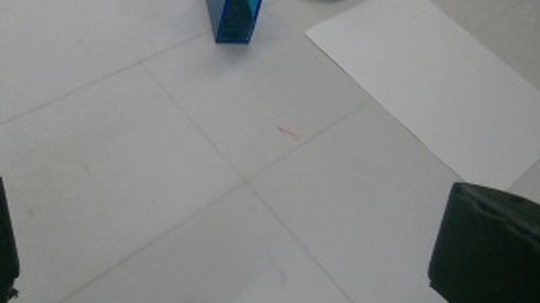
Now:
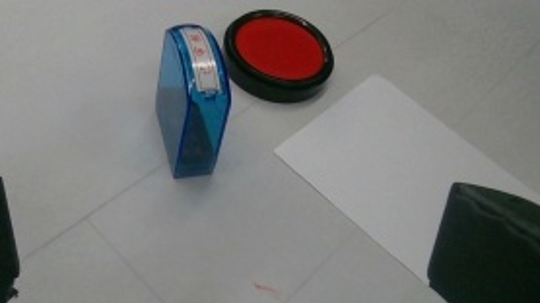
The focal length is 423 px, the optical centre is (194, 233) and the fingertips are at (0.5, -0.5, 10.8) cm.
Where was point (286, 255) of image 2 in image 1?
[307, 110]
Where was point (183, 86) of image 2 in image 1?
out of view
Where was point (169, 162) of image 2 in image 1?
[213, 30]
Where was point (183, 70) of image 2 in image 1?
out of view
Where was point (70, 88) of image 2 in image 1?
out of view
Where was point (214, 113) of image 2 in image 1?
out of view
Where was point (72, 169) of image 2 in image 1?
[130, 26]
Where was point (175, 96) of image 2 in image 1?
out of view
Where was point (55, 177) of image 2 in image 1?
[115, 30]
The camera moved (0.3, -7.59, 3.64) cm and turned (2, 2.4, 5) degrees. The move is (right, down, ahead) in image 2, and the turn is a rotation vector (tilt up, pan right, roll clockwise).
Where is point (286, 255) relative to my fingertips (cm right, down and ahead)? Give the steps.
Same point in image 1: (307, 110)
Lens distortion: small
Corrected for the turn = (307, 110) rotated by (-2, -2.4, -5) degrees = (277, 119)
Parallax in y = 119 - 255 = -136 px
Pixels from centre = 119 - 233 = -114 px
Depth = (focal length * move down - pixels from centre * move ahead) / parallax = (423 * (-7.59) - (-114) * 3.64) / (-136) = (-3210.57 - (-414.96)) / (-136) = -2795.61 / (-136) = 20.6 cm
Right of the camera = (x - centre x) * depth / focal length = (286 - 194) * 20.6 / 423 = 4.5 cm
Down from the camera = (y - centre y) * depth / focal length = (255 - 233) * 20.6 / 423 = 1.1 cm
From the fingertips = (right, down, depth) - fingertips = (4.5, 1.1, 20.6) - (0.5, -0.5, 10.8) = (4.0, 1.6, 9.8) cm
Is that point where the fingertips would close? no
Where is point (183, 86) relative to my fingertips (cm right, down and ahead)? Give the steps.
Same point in image 1: out of view, so can't triangulate
Depth by eye: about 18.4 cm
Right of the camera = (x - centre x) * depth / focal length = (183 - 194) * 18.4 / 423 = -0.5 cm
Down from the camera = (y - centre y) * depth / focal length = (86 - 233) * 18.4 / 423 = -6.4 cm
From the fingertips = (right, down, depth) - fingertips = (-0.5, -6.4, 18.4) - (0.5, -0.5, 10.8) = (-1.0, -5.9, 7.6) cm
Is that point where the fingertips would close? no
